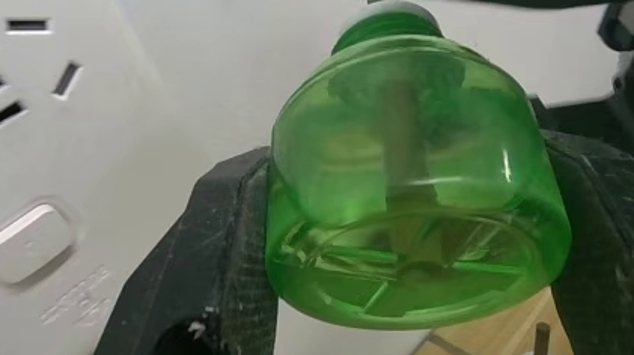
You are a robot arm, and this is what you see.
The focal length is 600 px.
how wide the green bottle is? Report lengths in cm. A rough figure will do. Answer in JSON. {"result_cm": 4}
